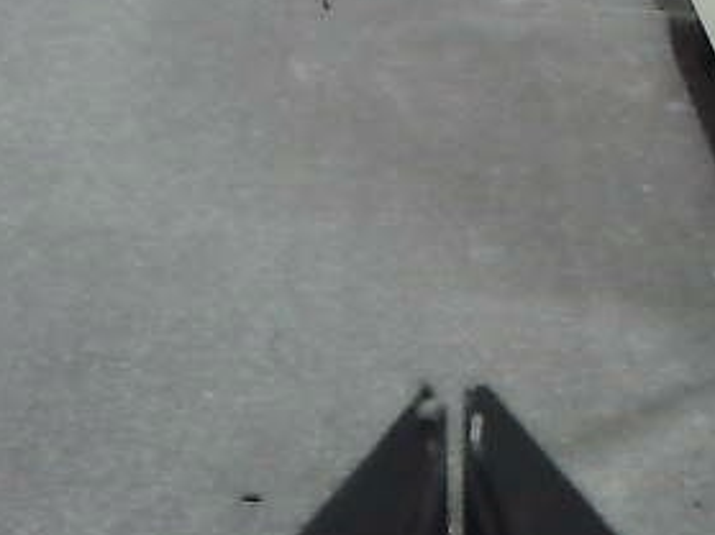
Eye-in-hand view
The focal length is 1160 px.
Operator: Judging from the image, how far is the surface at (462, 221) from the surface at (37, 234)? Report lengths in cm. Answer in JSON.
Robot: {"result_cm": 11.9}
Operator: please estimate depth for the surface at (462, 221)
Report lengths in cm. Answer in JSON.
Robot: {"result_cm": 34.2}
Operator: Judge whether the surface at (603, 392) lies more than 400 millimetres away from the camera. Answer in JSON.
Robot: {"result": false}
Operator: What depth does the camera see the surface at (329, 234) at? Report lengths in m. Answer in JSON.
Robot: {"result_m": 0.335}
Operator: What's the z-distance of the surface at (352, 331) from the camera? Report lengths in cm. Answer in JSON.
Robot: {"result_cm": 30.5}
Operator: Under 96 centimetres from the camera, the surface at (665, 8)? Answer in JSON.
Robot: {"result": true}
